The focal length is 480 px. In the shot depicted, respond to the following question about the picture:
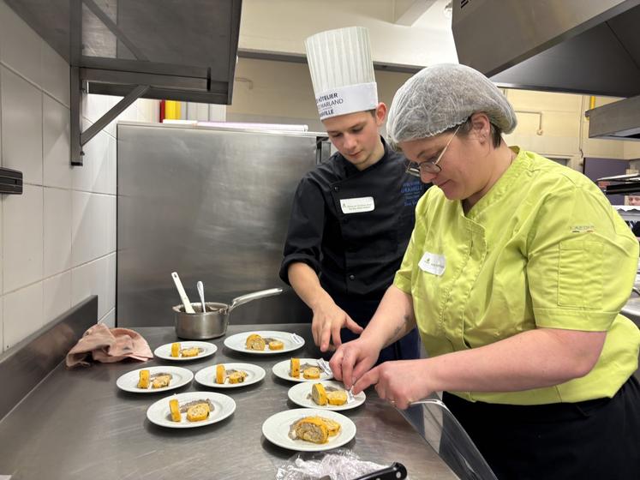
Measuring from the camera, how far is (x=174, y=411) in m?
0.91

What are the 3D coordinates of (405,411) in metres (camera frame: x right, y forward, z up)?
(0.17, 0.98, -0.35)

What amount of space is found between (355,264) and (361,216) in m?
0.17

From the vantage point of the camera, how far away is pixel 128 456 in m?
0.80

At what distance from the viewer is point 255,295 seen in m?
1.46

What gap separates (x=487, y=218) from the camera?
38.4 inches

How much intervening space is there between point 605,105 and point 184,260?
1833mm

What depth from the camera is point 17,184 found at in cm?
96

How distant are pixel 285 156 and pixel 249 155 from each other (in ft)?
0.49

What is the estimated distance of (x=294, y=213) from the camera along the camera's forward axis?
1.70 metres

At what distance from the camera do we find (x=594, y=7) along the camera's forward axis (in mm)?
1121

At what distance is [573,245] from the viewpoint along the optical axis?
32.1 inches

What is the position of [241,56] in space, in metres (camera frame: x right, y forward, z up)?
(-0.66, 4.03, 1.54)

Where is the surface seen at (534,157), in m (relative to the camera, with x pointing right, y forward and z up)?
(0.45, 1.00, 0.17)

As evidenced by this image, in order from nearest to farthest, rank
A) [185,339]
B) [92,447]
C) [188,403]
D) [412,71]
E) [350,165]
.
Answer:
[92,447]
[188,403]
[185,339]
[350,165]
[412,71]

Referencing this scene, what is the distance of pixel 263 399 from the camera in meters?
1.05

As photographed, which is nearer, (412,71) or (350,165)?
(350,165)

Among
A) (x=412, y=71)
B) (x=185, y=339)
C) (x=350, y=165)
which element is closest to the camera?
(x=185, y=339)

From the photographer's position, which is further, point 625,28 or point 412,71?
point 412,71

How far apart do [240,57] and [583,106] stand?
4.07 m

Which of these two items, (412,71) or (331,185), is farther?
(412,71)

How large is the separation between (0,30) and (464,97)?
89 centimetres

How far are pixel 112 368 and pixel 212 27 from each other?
857 mm
